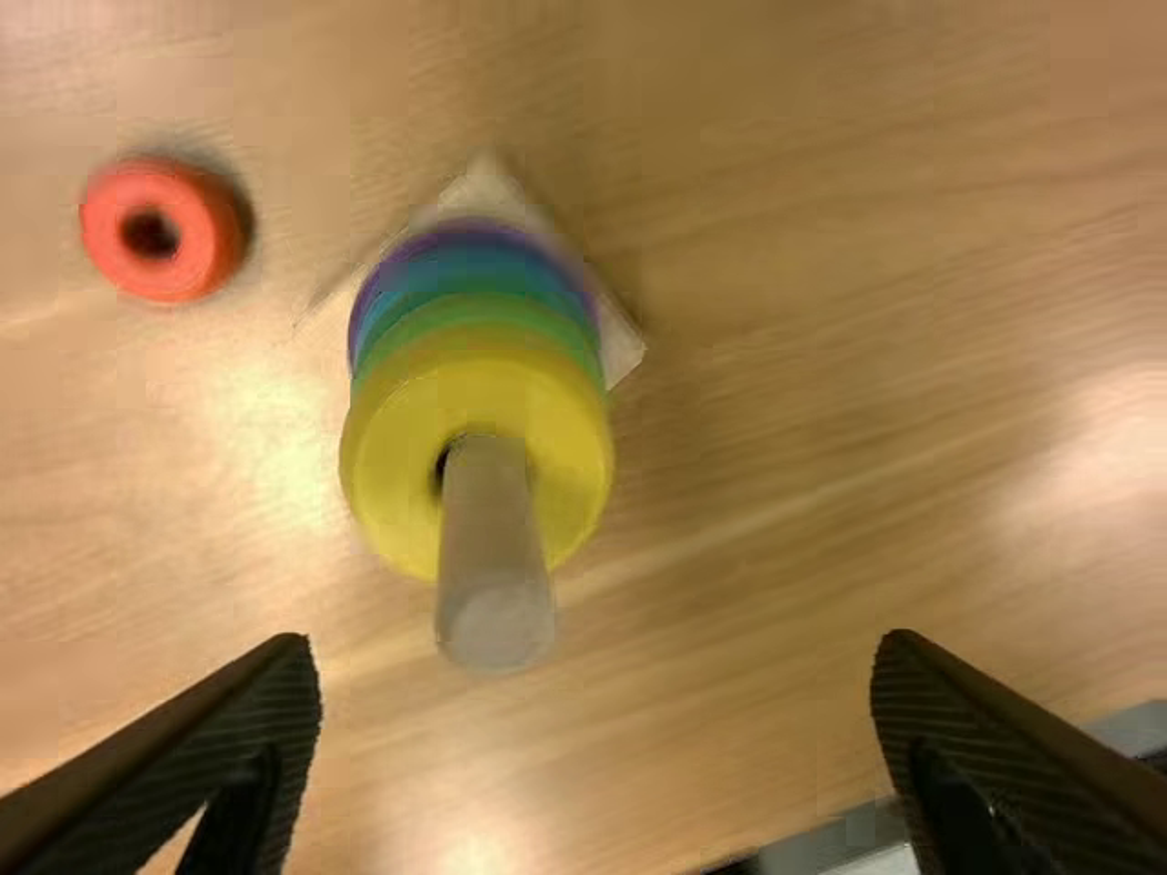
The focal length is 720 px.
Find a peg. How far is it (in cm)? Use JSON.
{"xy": [489, 586], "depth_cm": 7.6}
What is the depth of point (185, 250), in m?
0.21
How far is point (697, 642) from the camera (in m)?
0.32
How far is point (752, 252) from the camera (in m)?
0.26
